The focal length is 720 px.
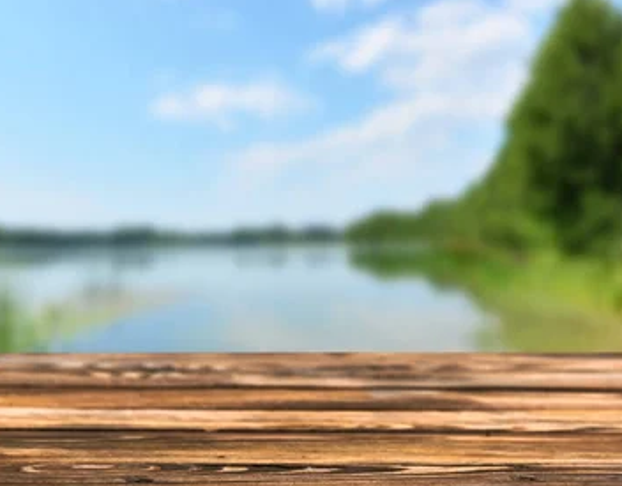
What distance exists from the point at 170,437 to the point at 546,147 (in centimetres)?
1084

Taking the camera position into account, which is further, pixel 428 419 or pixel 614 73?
pixel 614 73

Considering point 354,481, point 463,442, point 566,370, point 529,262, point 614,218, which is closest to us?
point 354,481

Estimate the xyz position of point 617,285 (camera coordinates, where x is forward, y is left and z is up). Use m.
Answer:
(8.30, -3.48, -0.48)

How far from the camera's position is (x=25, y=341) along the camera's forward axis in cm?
456

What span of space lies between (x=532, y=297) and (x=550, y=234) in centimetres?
167

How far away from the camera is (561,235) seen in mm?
11284

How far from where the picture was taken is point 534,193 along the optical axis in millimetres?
11198

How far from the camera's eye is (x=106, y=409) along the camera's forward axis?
108cm

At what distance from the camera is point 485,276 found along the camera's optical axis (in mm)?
14234

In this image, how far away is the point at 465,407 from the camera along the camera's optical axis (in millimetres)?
1093

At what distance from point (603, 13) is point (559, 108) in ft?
5.79

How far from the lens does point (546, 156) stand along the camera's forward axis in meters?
11.0

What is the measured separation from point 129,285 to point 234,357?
9.61 metres

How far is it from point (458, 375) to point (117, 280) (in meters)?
9.54

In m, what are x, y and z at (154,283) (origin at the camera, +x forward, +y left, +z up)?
(12.12, 2.64, -0.68)

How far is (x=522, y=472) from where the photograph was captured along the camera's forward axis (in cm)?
80

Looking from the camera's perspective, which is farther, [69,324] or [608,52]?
[608,52]

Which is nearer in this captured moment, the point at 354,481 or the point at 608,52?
the point at 354,481

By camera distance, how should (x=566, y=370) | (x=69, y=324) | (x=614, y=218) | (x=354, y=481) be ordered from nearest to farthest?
(x=354, y=481) → (x=566, y=370) → (x=69, y=324) → (x=614, y=218)

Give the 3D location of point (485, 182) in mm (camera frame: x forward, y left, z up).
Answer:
(17304, -4143, 1432)

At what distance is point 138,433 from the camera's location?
947mm

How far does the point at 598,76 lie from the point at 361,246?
22572mm
